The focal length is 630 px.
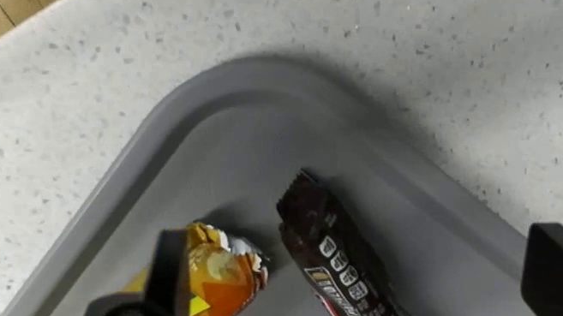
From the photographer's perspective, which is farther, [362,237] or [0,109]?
[362,237]

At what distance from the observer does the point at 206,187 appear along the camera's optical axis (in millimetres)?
277

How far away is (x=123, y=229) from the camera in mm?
276

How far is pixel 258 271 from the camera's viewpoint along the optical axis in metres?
0.272

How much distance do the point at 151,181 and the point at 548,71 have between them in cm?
18.5

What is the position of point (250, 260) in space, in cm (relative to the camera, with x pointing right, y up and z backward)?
(-1.4, -4.5, -26.9)

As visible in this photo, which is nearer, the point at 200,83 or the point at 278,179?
the point at 200,83

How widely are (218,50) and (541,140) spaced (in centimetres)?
15.8

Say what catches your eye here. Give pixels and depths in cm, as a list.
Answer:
- dark brown wrapped bar (362, 299): 27.1 cm
- yellow-orange wrapped bar (222, 279): 26.5 cm

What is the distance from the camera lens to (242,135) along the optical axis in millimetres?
272

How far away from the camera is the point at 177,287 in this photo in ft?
0.413

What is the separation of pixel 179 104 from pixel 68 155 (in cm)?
5.7

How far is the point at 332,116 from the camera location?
0.263 m

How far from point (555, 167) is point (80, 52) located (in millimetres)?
225

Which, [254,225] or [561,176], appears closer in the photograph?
[254,225]

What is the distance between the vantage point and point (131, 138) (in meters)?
0.251

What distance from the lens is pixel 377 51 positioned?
0.275 metres

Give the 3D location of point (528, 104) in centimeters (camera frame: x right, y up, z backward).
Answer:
(11.2, 2.4, -29.6)
